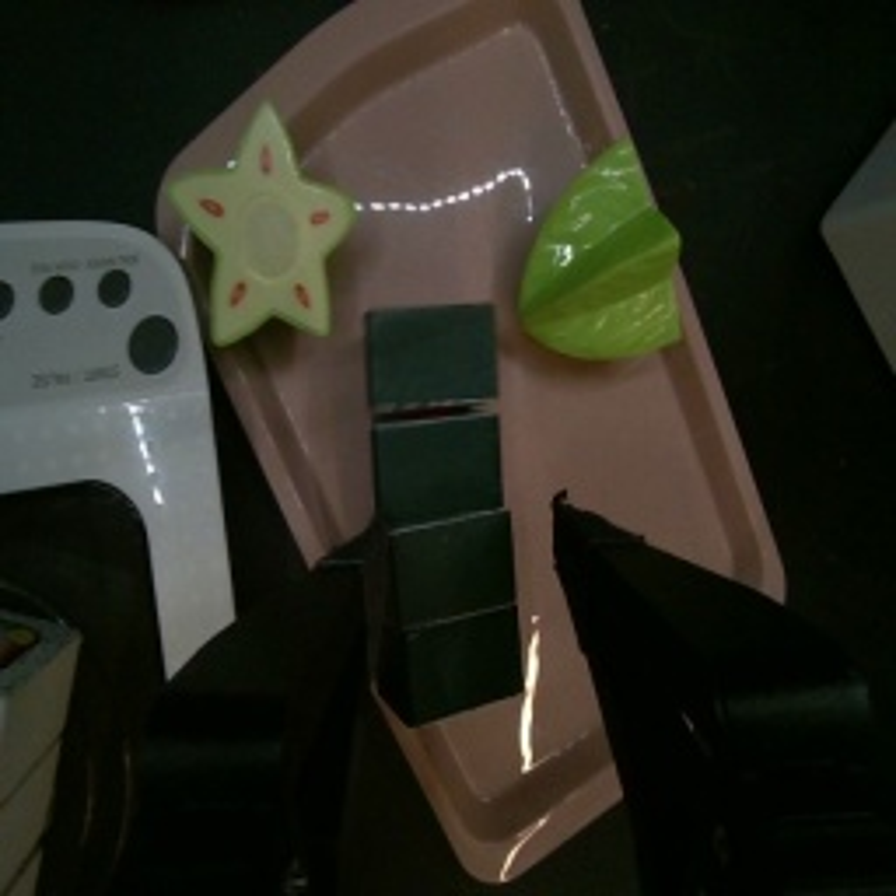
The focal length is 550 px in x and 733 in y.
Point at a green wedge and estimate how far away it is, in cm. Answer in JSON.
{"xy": [603, 267], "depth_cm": 15.8}
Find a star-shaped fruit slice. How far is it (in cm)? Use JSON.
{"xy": [260, 239], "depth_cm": 14.8}
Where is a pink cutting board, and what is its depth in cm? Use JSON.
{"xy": [684, 491], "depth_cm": 20.5}
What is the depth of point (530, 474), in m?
0.20
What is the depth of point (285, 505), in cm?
17.2
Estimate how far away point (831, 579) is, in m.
0.22
